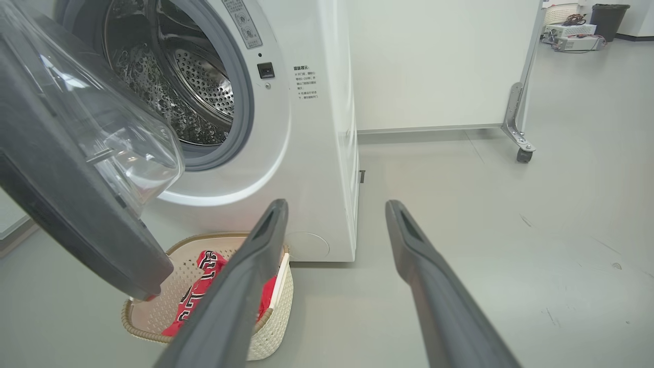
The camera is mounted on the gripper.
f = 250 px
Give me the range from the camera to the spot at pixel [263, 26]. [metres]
0.313 metres
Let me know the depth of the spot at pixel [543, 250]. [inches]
21.5 inches
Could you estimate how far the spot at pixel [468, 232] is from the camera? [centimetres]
61.4 centimetres
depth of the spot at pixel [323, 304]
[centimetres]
52.8 centimetres
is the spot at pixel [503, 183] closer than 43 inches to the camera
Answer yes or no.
yes
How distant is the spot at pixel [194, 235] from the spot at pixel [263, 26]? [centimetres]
43.0 centimetres
